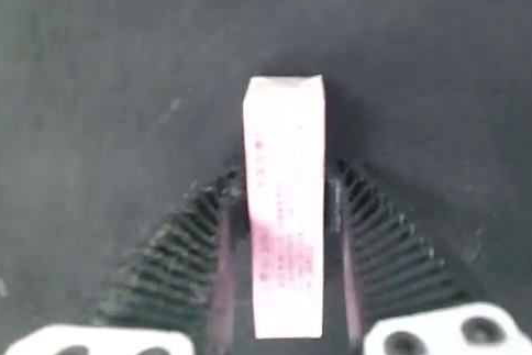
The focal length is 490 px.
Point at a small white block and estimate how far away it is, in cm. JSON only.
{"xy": [284, 125], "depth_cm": 10.4}
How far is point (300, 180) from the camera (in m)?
0.11
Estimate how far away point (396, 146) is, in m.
0.13
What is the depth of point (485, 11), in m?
0.12
